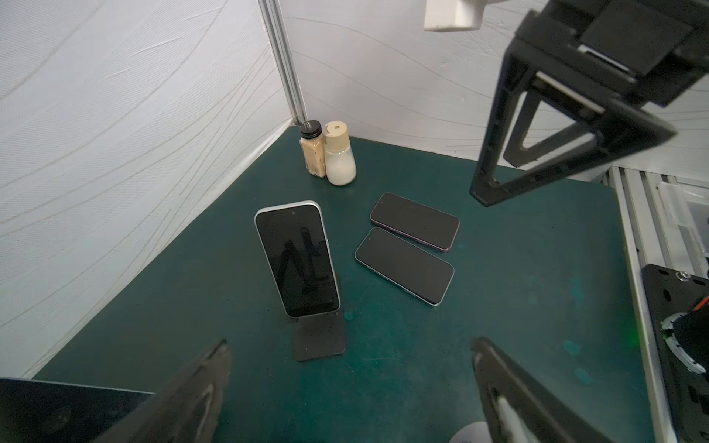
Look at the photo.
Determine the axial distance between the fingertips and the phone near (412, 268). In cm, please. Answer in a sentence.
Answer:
To be level with the phone near (412, 268), the gripper must still advance 24.7 cm.
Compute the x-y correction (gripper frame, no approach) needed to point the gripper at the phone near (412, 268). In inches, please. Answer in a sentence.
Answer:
To line the gripper up with the phone near (412, 268) in its own frame, it should move 4.0 in to the right and 6.3 in down.
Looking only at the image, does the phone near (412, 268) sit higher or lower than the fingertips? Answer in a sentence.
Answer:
The phone near (412, 268) is higher in the image.
